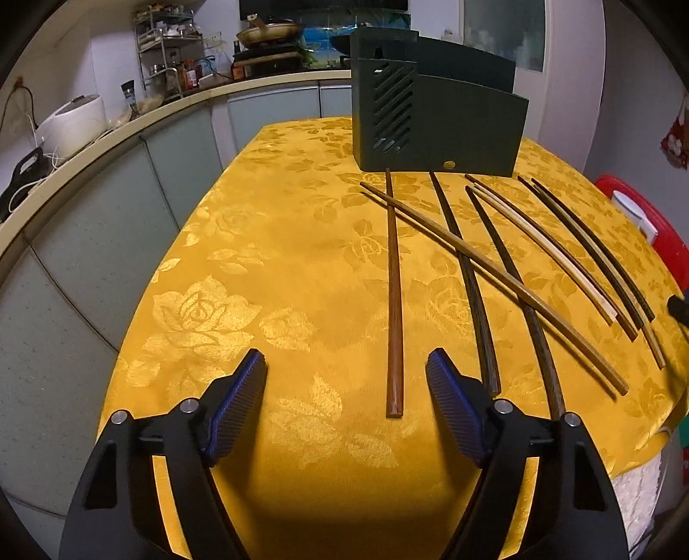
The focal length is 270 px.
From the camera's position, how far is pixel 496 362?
0.113m

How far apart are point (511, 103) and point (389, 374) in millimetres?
316

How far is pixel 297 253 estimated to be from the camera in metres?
0.181

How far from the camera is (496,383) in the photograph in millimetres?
104

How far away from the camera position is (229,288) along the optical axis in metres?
0.161

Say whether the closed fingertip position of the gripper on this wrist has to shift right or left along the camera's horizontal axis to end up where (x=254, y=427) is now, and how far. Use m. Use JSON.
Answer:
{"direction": "left", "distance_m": 0.040}

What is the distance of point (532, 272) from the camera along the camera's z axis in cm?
16.2

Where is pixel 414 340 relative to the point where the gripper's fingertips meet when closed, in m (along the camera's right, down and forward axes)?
(0.036, -0.007, 0.002)

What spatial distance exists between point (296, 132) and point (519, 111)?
362mm

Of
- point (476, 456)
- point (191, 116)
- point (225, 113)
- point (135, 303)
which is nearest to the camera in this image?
point (476, 456)

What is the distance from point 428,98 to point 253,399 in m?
0.289

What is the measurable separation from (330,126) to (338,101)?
21.92 inches

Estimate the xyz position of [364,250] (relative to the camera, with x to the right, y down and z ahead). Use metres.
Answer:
(0.014, -0.024, 0.181)

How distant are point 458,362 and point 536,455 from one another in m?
0.069

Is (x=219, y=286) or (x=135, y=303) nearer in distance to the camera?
(x=219, y=286)

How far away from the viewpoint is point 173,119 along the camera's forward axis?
22.90 inches

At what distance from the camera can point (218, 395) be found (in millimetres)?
79

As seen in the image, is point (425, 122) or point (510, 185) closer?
point (425, 122)

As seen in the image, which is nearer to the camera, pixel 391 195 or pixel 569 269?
pixel 569 269

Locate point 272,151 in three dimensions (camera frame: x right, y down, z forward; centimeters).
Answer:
(-10.4, -19.6, 34.2)

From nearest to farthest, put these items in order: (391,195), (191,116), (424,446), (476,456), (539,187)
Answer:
(476,456) → (424,446) → (391,195) → (539,187) → (191,116)

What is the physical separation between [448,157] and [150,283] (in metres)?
0.321

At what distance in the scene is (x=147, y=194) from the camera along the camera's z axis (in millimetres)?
541

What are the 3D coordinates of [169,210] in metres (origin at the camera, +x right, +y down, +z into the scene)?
(-0.525, -0.226, 0.651)

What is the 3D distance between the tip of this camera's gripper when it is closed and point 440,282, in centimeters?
7.6

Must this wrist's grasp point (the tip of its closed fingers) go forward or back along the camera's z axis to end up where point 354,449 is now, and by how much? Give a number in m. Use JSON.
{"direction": "back", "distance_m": 0.034}

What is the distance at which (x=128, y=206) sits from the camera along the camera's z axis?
0.467 metres
